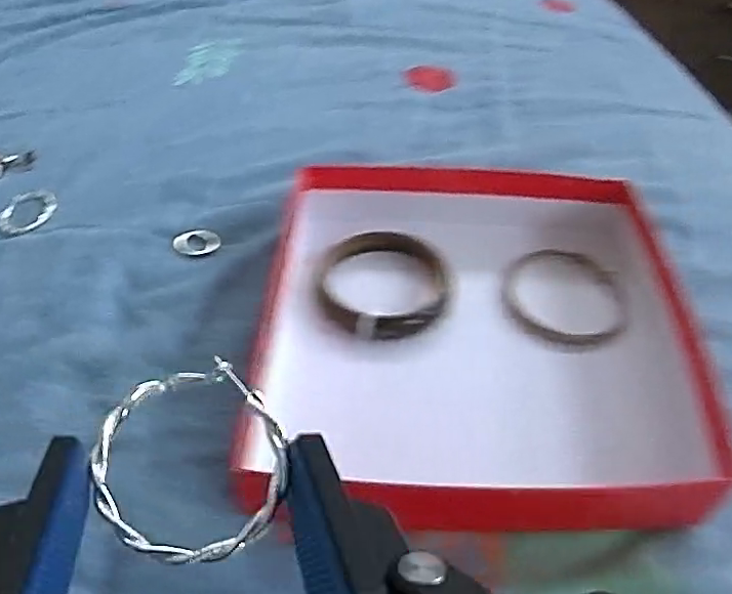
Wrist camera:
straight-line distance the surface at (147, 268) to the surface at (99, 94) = 0.24 m.
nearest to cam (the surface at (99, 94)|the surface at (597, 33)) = The surface at (99, 94).
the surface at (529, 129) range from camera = 0.46 m.
